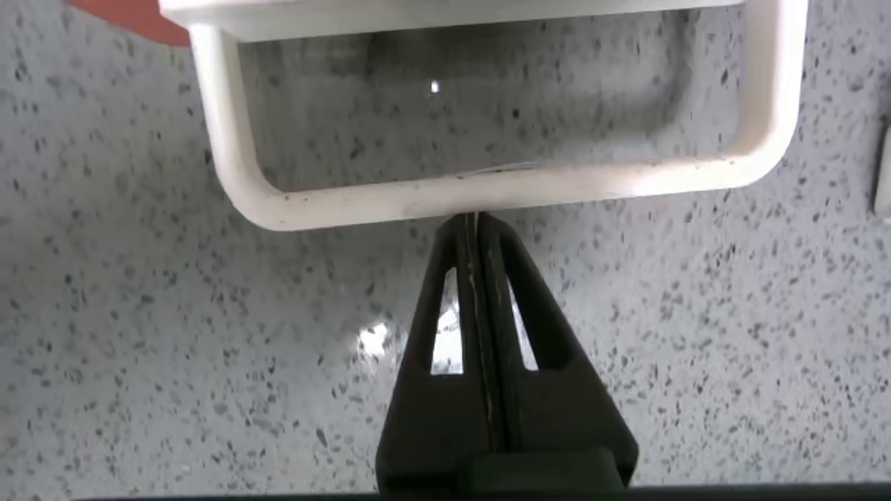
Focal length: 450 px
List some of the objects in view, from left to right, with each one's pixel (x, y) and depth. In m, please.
- white object: [776, 29]; 0.113 m
- white object: [883, 194]; 0.164 m

